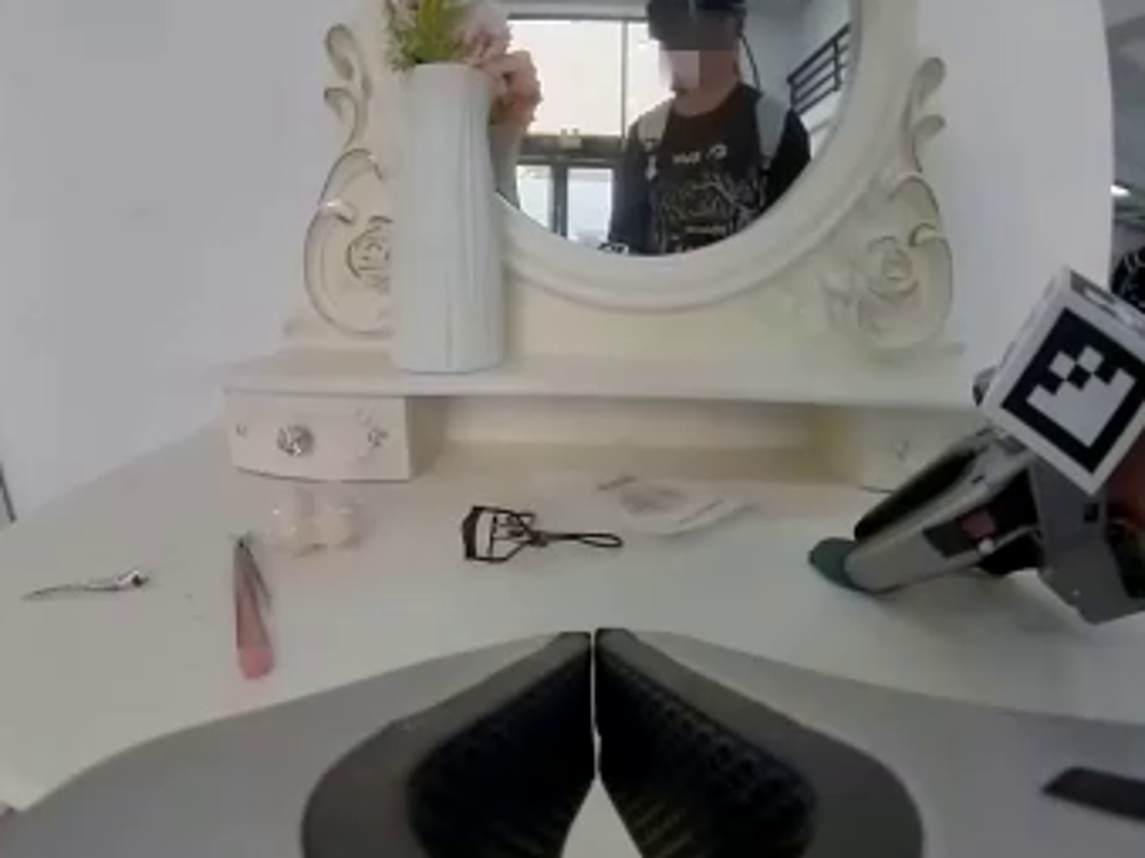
<question>I'm wondering whether the white vase is less wide than 7 in.
1) No
2) Yes</question>
<answer>2)</answer>
<question>How far does the camera sit from the white vase?
1) 4.0 in
2) 2.1 in
3) 7.8 in
4) 15.1 in</question>
<answer>4)</answer>
<question>How far are the drawer at (278,437) and the white vase at (450,322) from each other?
1) 20.2 in
2) 3.9 in
3) 11.6 in
4) 6.7 in</question>
<answer>4)</answer>
<question>Please tell me the depth of the drawer at (278,437) as seen from the camera.
1) 48.2 in
2) 32.5 in
3) 14.7 in
4) 21.9 in</question>
<answer>3)</answer>
